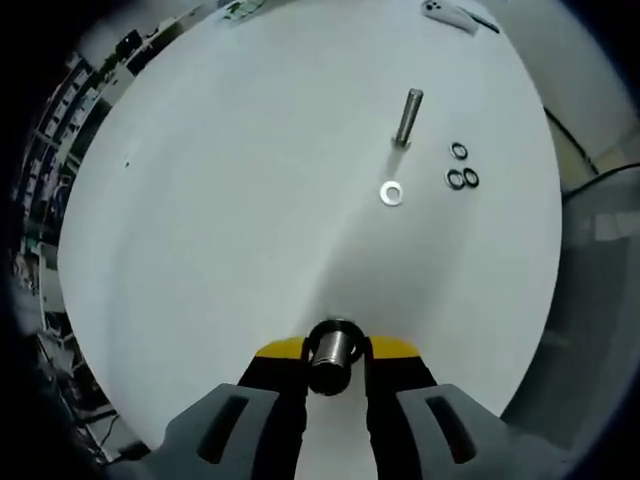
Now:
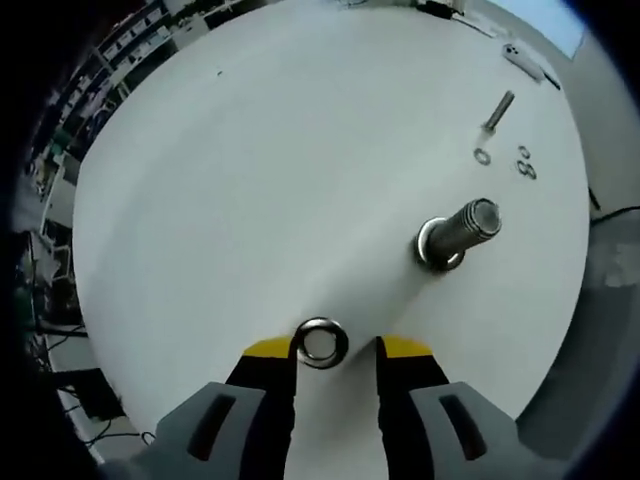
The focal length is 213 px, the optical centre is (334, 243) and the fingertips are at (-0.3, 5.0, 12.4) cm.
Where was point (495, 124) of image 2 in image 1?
[408, 134]
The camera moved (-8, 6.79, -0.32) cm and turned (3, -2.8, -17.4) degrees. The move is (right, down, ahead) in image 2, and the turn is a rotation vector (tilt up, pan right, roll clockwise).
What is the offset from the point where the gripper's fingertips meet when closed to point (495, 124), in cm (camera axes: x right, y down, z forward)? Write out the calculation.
Same point in image 1: (408, 134)
Lens distortion: too large to triangulate
Depth ~ 15.0 cm
Right of the camera ~ 17.2 cm
Down from the camera ~ -12.8 cm
From the fingertips = (right, down, depth) - fingertips = (17.2, -12.8, 15.0) - (-0.3, 5.0, 12.4) = (17.5, -17.8, 2.6) cm
Between the fingers? no
